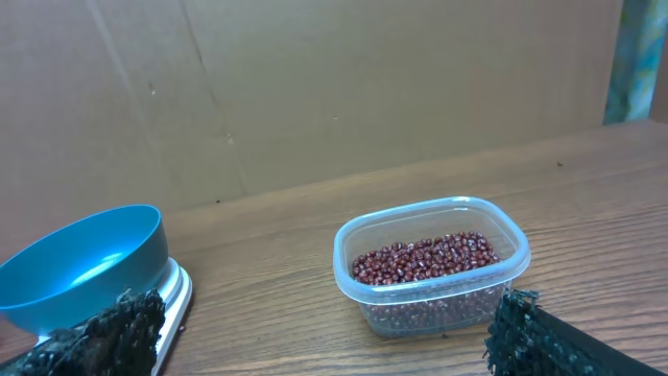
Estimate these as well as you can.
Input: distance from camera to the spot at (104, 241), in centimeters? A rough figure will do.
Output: about 42 centimeters
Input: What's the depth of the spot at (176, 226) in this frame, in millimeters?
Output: about 596 millimeters
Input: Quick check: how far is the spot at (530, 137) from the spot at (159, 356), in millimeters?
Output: about 648 millimeters
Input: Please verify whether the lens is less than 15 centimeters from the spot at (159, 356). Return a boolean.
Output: false
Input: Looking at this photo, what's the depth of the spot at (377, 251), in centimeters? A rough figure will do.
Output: about 34 centimeters
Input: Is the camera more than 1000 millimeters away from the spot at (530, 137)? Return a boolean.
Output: false
